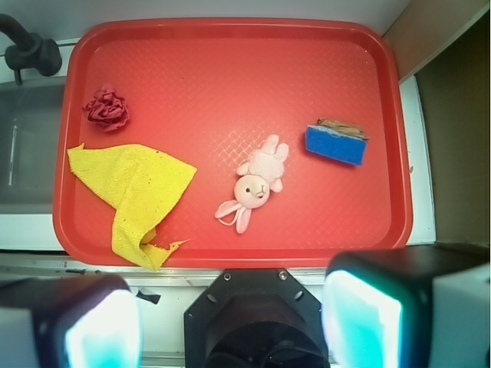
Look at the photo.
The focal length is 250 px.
In reality, the red paper at pixel <106, 109> is 4.9 centimeters wide.
Measured point to point, the red paper at pixel <106, 109> and the tray at pixel <231, 248> are 21.1 centimeters apart.
